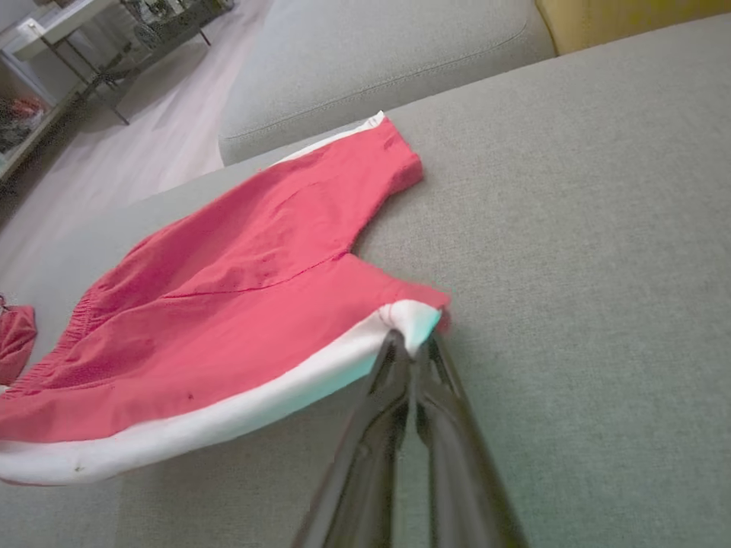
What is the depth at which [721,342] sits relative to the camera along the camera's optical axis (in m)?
0.169

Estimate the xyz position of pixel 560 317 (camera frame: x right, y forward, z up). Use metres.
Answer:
(0.115, 0.210, -0.026)

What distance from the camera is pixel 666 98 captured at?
0.906 feet

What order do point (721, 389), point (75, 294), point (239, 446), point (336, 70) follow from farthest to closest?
point (336, 70)
point (75, 294)
point (239, 446)
point (721, 389)

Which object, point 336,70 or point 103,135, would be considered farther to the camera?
point 103,135

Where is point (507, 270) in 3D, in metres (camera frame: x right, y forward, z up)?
(0.094, 0.241, 0.002)

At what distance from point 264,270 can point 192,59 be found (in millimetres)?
2579

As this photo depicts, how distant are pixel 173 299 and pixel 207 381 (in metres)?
0.109

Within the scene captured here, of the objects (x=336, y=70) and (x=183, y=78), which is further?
(x=183, y=78)

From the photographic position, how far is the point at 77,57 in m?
2.512

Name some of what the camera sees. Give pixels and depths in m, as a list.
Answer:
- garment (346, 183): 0.347 m

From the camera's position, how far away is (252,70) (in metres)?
0.735

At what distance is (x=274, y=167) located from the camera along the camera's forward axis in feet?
1.257

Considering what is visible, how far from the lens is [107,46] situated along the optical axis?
2946 millimetres

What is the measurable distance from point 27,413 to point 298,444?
0.523 feet

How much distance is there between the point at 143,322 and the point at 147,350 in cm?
2.2

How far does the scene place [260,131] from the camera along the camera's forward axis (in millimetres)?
644

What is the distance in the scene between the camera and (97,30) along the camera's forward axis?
2872 mm
